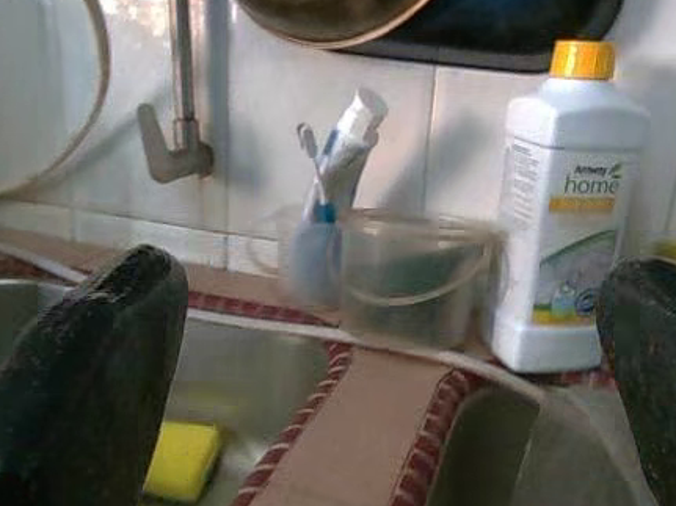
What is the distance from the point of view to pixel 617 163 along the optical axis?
40.5 centimetres

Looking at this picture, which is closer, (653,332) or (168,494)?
(653,332)

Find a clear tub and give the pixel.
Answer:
[408, 279]

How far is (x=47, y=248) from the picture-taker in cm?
65.5

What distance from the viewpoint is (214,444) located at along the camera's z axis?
560mm

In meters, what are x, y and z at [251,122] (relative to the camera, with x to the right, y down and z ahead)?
(-0.078, -0.118, 0.573)

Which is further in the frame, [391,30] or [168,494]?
[168,494]

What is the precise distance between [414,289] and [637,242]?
7.44 inches

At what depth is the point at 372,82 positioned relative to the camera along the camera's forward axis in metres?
0.527

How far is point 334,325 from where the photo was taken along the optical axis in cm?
50.8

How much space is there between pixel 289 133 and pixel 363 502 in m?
0.343

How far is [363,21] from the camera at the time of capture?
0.462 meters

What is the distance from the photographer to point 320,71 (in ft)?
1.769

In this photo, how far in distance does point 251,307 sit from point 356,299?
0.394 ft

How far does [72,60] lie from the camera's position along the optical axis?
61.8 cm

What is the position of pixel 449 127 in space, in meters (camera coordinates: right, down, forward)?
(0.091, -0.103, 0.517)

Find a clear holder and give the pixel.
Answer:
[316, 257]

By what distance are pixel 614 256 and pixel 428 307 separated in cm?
13.1

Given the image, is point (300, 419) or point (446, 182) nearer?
point (300, 419)
